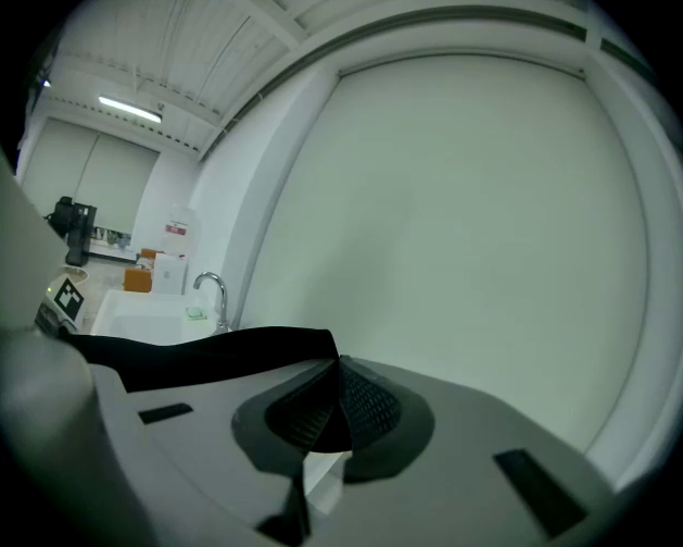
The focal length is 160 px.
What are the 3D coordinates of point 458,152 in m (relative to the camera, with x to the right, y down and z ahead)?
(0.349, -0.360, 0.360)

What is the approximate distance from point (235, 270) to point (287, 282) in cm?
29.1

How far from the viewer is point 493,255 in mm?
304

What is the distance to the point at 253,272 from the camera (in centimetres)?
75.0

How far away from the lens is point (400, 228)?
1.408 feet

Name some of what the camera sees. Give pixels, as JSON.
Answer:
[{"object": "black cloth", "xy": [210, 357]}]

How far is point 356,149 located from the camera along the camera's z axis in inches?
21.46

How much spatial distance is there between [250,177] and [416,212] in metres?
0.711

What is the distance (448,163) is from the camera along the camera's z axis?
1.228 ft

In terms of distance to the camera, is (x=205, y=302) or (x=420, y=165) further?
(x=205, y=302)

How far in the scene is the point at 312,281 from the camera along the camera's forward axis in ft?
1.808

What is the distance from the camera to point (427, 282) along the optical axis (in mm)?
378

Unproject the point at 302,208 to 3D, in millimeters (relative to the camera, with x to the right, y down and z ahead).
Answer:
(-160, -268, 637)

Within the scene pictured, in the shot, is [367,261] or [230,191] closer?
[367,261]

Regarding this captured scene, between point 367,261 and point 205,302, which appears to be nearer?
point 367,261

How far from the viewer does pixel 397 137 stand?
46.3 centimetres

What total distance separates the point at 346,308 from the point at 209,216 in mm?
1163

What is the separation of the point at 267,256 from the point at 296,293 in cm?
26.4
